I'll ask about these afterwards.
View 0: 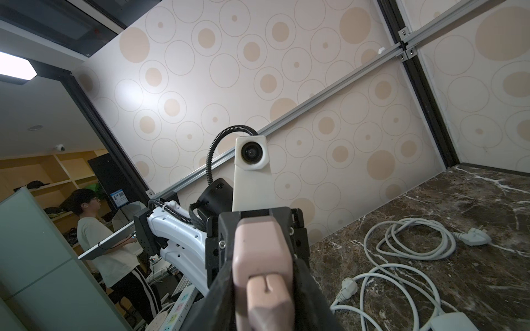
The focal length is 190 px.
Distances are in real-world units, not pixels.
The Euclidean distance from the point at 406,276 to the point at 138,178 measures 850 mm.
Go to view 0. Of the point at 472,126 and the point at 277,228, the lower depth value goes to the point at 277,228.
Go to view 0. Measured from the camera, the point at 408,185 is 703 mm away.
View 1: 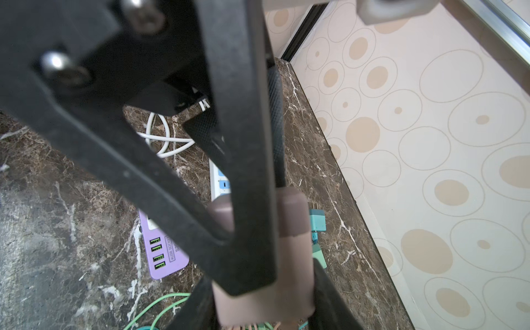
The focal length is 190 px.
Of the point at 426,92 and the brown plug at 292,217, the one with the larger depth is the point at 426,92.
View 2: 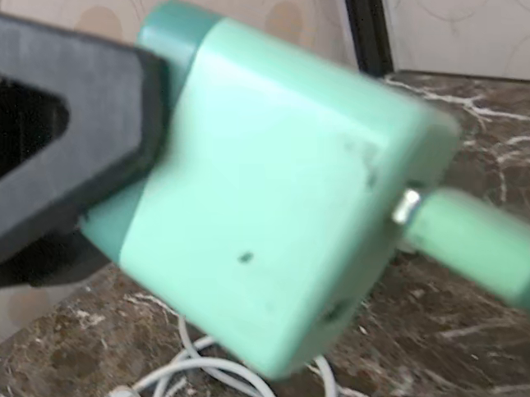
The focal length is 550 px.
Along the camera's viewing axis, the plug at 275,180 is 81 mm out.
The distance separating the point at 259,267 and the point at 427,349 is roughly 374 mm.
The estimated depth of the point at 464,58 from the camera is 770 mm.
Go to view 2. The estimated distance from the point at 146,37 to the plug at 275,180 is 30 mm.
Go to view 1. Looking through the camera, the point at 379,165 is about 558 mm away.
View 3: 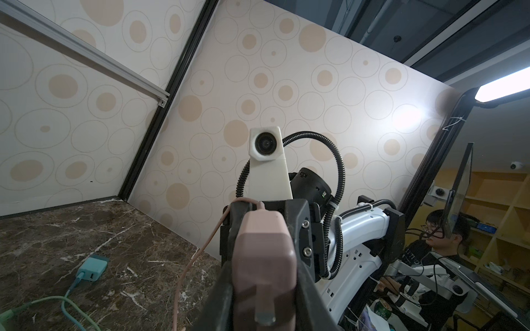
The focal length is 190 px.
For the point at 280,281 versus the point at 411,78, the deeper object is the point at 411,78.
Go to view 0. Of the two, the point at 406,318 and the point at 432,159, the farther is the point at 432,159.
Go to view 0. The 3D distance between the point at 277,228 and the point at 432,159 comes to 854 mm.
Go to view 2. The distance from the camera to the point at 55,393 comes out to 478 mm.
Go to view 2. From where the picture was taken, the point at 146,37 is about 89 mm away.
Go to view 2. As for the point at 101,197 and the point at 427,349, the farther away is the point at 427,349.
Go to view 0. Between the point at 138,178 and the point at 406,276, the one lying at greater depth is the point at 138,178.
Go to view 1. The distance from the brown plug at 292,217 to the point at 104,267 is 300 mm.
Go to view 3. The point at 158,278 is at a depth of 495 mm.
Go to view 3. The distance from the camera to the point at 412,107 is 695 mm.
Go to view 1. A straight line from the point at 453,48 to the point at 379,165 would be 294 mm long.
